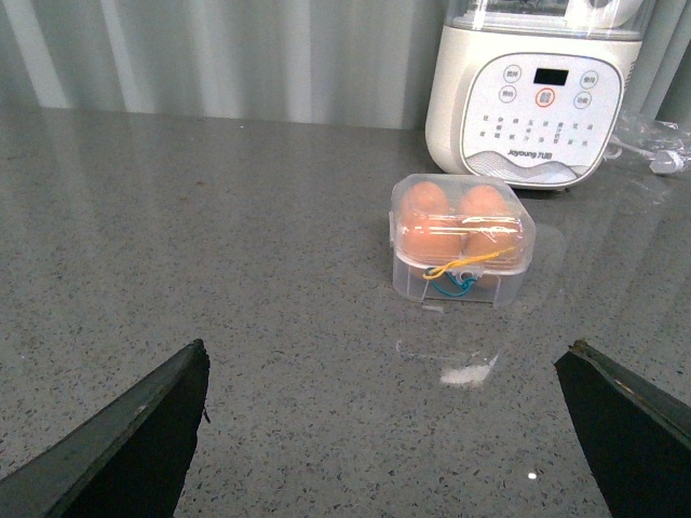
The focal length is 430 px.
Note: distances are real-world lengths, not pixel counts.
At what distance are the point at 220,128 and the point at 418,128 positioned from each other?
0.33m

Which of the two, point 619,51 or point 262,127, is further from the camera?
point 262,127

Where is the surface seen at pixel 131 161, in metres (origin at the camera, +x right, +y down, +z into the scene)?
(-0.271, -0.133, 0.543)

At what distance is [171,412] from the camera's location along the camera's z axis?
81 mm

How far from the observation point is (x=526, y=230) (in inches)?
11.36

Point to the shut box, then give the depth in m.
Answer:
(461, 250), 0.293 m

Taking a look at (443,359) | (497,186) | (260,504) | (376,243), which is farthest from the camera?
(376,243)

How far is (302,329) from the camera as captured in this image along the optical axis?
0.28 m

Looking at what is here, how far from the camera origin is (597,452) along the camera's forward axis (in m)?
0.09

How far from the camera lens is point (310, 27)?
66.3cm

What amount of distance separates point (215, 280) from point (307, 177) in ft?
0.75

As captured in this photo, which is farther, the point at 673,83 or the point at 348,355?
the point at 673,83

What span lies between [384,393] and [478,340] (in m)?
0.08

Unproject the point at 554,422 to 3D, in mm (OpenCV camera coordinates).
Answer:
(113, 84, 231)

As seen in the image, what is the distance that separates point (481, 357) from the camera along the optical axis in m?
0.27

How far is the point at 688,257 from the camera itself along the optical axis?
15.56 inches

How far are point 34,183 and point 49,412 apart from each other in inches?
13.96

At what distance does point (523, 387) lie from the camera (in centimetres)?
25.1
